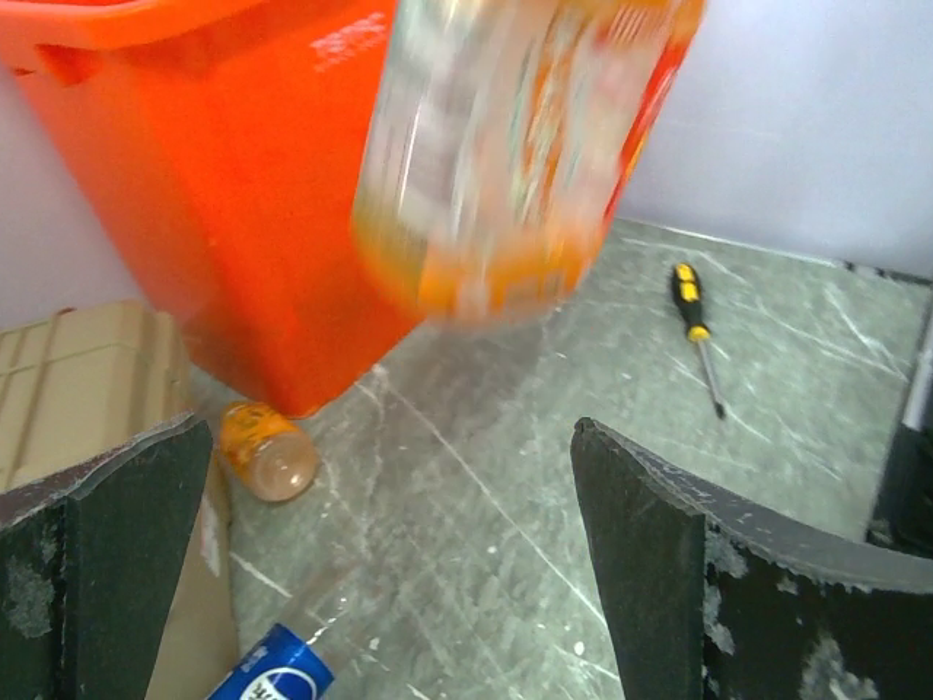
1. Suppose the white-cap blue-label bottle located at 280,671 was the goal and the gripper had been traveling to the right as the camera sees it. Has it stopped short or overshot?
Overshot
2. If a vertical line through the gripper splits the frame and I delete the piece holding the white-cap blue-label bottle located at 280,671, is it the left or right piece that gets deleted?
Left
